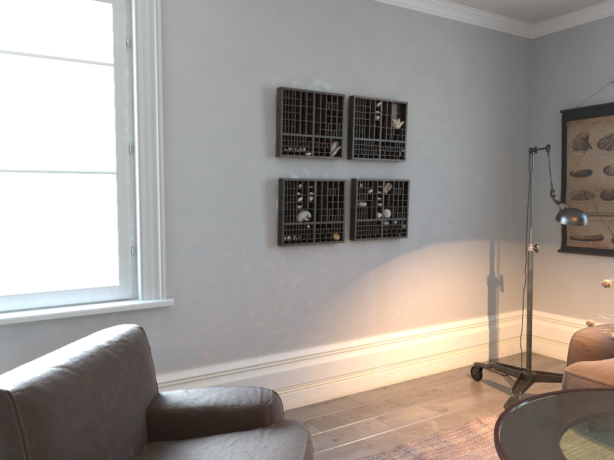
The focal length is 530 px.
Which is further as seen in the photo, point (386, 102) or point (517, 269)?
point (517, 269)

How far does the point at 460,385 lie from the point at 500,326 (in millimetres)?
883

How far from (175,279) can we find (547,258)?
310 centimetres

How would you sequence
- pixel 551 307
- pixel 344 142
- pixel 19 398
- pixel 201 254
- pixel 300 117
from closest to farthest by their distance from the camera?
pixel 19 398 → pixel 201 254 → pixel 300 117 → pixel 344 142 → pixel 551 307

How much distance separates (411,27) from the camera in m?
3.78

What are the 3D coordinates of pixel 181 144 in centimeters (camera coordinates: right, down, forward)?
(-69, -45, 293)

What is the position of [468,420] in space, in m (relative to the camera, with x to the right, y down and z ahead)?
(0.96, 1.15, 3.14)

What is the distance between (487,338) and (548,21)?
8.52 ft

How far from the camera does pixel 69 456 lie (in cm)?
160

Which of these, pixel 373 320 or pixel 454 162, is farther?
pixel 454 162

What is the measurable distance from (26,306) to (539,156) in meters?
3.93

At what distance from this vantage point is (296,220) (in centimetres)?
327

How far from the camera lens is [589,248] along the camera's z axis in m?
4.08

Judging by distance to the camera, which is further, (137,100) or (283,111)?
(283,111)

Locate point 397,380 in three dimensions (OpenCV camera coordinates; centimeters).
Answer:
(64, 110, 379)

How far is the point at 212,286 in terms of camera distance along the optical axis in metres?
3.06

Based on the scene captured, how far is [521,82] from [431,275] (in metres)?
1.85

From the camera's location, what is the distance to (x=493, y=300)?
4.36 m

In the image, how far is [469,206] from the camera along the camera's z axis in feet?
13.7

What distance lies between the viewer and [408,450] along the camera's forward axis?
8.77 feet

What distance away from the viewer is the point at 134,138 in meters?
2.83

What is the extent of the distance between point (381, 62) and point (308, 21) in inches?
24.3

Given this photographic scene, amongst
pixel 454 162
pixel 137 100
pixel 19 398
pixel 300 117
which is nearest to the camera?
pixel 19 398
